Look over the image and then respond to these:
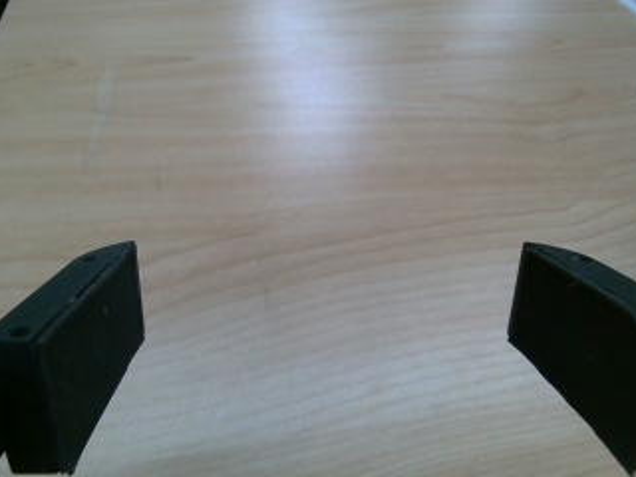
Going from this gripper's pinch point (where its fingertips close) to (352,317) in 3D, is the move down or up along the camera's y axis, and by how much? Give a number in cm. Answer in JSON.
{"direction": "down", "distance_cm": 2.4}

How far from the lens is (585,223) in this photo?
0.22m

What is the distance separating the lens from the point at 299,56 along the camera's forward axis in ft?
0.93

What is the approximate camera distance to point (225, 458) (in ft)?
0.45

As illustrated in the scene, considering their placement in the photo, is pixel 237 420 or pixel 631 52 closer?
pixel 237 420

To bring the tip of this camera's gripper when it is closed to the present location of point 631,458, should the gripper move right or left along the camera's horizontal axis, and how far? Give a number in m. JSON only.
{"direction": "right", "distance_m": 0.046}

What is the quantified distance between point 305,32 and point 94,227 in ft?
0.67

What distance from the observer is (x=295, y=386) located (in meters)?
0.15

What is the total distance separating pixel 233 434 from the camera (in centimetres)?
14.2

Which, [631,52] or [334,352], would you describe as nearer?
[334,352]

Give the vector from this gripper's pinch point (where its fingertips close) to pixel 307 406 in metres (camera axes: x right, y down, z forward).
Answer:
(-0.006, 0.051, 0.037)

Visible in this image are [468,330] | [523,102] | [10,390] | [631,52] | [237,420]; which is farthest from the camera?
[631,52]

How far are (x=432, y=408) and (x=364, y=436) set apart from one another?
2.7 cm

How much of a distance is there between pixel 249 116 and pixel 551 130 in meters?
0.18

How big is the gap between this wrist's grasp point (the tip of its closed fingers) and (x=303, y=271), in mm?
70

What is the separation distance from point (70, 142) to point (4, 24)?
0.444ft

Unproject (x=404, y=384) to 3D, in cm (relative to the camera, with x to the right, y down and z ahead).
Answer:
(3.1, 5.3, 16.0)

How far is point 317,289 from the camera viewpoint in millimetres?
179

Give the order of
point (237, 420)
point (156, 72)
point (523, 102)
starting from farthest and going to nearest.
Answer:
1. point (523, 102)
2. point (156, 72)
3. point (237, 420)

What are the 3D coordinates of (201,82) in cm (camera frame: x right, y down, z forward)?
(-7.0, -9.4, 25.6)

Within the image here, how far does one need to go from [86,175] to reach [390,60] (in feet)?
0.67

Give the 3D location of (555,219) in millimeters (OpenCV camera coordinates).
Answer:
(116, -9, 219)

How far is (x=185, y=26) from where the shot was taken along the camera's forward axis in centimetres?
29.3

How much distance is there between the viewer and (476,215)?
8.46 inches

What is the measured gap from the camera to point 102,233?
18.3 cm

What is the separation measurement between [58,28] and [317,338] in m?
0.27
